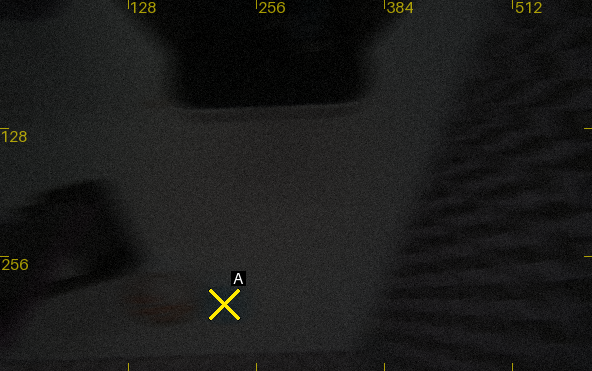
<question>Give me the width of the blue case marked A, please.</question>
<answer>roughly 2.3 inches</answer>
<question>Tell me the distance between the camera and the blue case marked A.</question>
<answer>roughly 11.4 inches</answer>
